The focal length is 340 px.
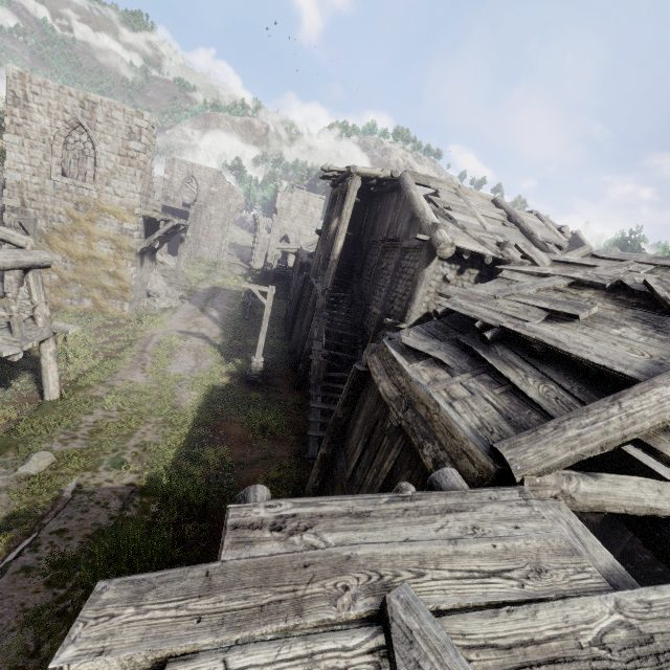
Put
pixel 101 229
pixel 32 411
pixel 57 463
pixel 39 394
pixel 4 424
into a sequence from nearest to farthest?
pixel 57 463 → pixel 4 424 → pixel 32 411 → pixel 39 394 → pixel 101 229

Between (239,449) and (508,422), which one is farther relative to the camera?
(239,449)

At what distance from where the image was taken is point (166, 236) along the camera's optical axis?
71.4 feet

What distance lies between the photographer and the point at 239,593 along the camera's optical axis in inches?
81.5

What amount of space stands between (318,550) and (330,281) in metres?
13.7

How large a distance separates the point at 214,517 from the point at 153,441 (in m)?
3.58

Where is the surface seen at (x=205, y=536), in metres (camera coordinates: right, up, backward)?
(-3.09, -4.82, -8.01)

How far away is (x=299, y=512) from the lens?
271 cm

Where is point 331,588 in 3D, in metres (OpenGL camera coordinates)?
(-0.02, -1.60, -2.11)

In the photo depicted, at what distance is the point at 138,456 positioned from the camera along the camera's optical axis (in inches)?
385

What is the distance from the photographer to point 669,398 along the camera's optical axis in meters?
3.36

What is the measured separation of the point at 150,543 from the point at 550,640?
24.5 ft

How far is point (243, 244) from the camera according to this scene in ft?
196

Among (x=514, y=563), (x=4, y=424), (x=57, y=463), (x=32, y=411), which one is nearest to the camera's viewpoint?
(x=514, y=563)

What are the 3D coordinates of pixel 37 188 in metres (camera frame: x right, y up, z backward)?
(-15.49, 7.59, -17.42)

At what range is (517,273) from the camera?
23.7 ft

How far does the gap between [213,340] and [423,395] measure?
1709 cm

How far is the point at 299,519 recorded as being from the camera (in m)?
2.65

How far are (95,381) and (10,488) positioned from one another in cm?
551

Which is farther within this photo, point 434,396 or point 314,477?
point 314,477

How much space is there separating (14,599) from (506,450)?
8.42 meters

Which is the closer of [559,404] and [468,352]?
[559,404]

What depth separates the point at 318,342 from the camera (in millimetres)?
14648
